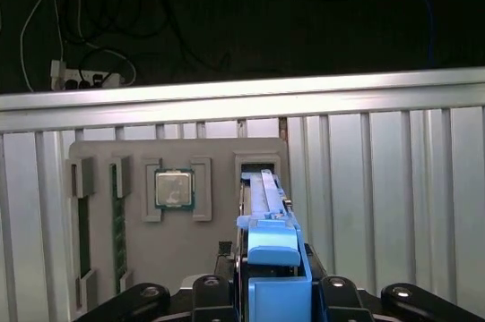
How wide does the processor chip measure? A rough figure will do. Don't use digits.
thirty-three millimetres
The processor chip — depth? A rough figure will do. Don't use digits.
three hundred twenty-seven millimetres
